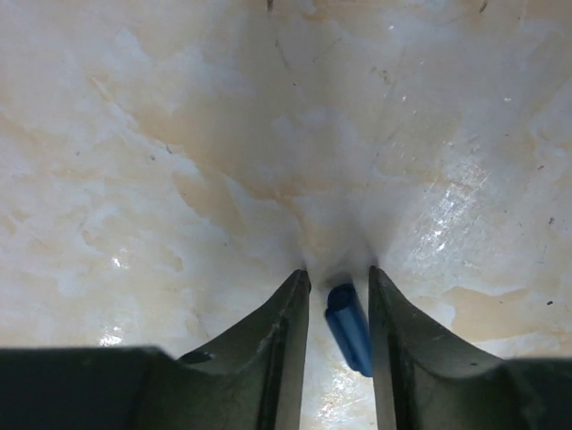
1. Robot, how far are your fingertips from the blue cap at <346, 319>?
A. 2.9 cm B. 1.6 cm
B
